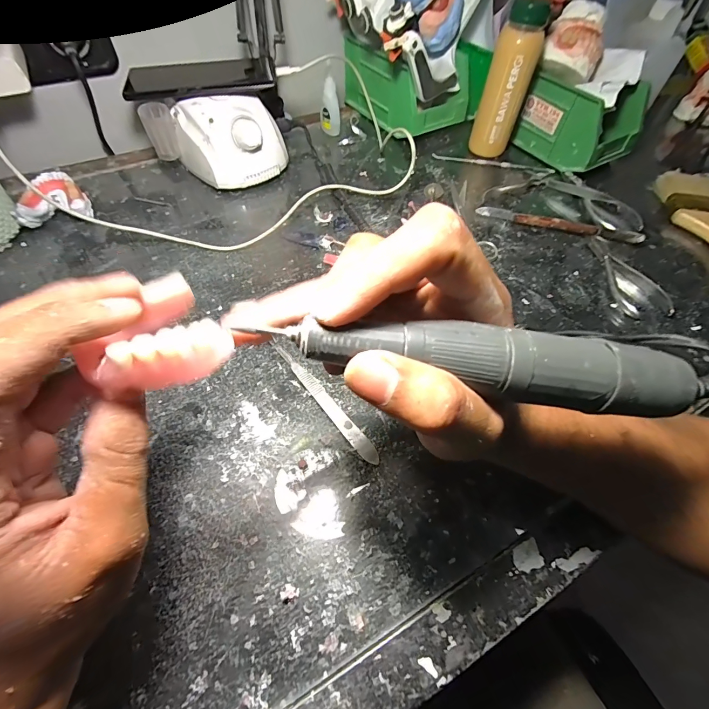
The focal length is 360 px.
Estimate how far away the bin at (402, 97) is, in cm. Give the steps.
Edges: (344, 82), (483, 88)
Actual span ≈ 20.2 cm
Apparent span = sqrt((483 - 344)^2 + (88 - 82)^2) = 139 px
Depth = focal length * actual span / apparent span = 360 * 20.2 / 139 = 52.3 cm
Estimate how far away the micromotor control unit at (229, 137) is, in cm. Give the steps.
Edges: (178, 145), (286, 146)
Actual span ≈ 12.4 cm
Apparent span = sqrt((286 - 178)^2 + (146 - 145)^2) = 108 px
Depth = focal length * actual span / apparent span = 360 * 12.4 / 108 = 41.3 cm
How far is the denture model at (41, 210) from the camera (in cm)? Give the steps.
Edges: (14, 209), (93, 209)
Actual span ≈ 8.4 cm
Apparent span = 93 - 14 = 79 px
Depth = focal length * actual span / apparent span = 360 * 8.4 / 79 = 38.3 cm
